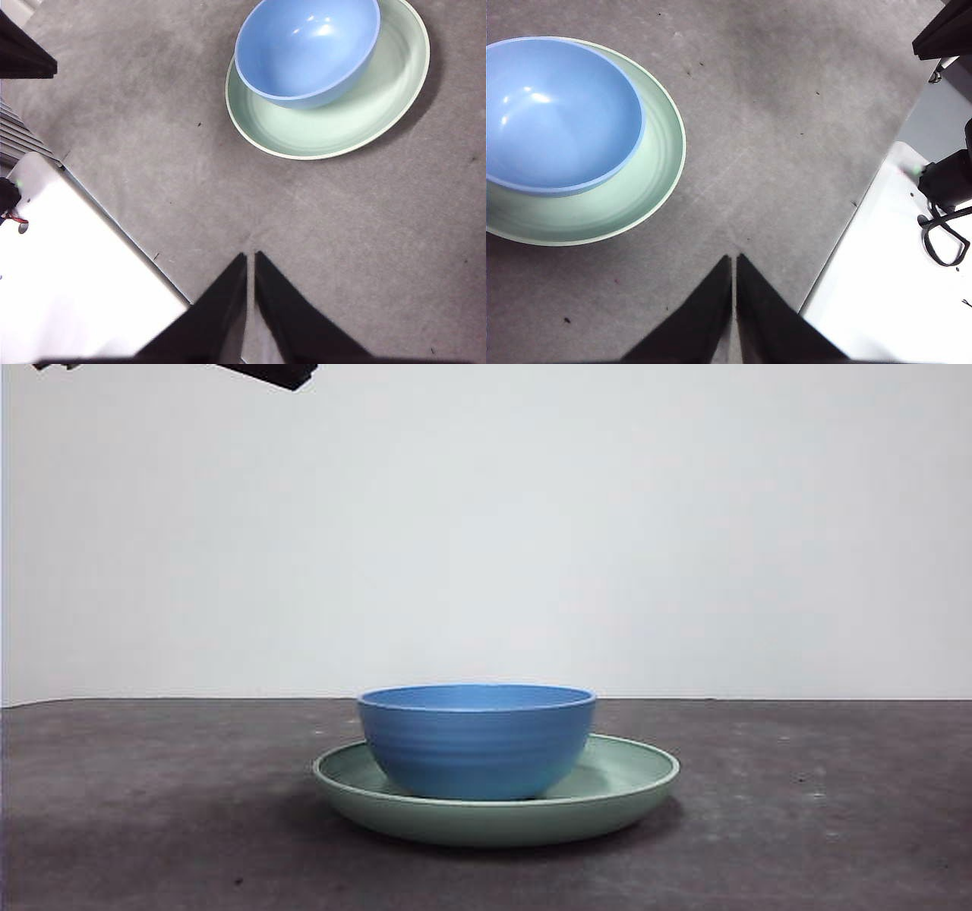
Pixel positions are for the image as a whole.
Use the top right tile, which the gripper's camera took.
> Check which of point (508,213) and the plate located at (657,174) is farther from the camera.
plate located at (657,174)
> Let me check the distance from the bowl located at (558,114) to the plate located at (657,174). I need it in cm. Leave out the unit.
9.4
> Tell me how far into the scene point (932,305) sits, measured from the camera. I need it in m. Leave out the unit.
0.398
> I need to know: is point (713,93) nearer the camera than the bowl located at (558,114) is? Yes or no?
No
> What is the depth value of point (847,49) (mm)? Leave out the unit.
549
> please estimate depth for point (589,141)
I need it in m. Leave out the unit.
0.288
